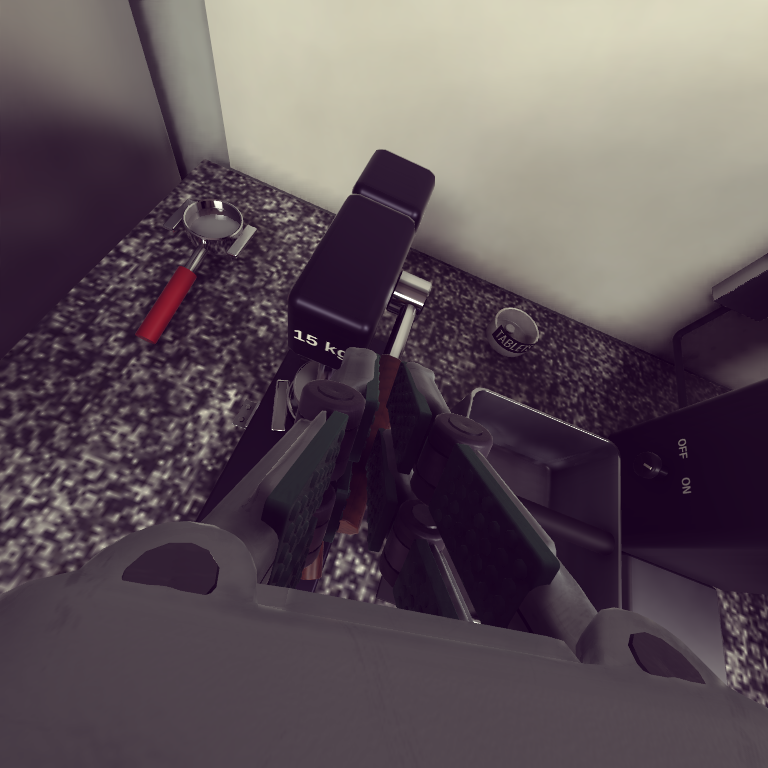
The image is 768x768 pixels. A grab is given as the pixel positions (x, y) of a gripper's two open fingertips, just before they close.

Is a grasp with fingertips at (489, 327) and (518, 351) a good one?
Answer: No

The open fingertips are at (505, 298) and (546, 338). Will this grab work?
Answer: No

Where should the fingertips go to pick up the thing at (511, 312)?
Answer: [[486, 315], [530, 356]]

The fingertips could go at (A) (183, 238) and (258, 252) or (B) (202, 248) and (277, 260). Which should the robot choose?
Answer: A

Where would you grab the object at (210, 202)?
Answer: [[179, 245], [255, 260]]

